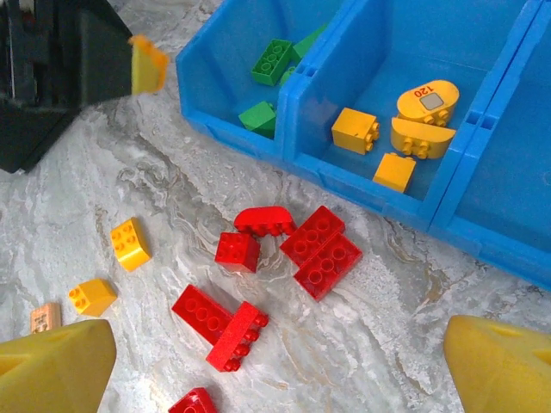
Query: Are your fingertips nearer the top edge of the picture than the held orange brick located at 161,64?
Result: no
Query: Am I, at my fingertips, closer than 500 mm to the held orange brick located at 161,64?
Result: yes
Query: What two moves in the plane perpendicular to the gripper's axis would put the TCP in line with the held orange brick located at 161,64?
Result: left 97 mm, up 60 mm
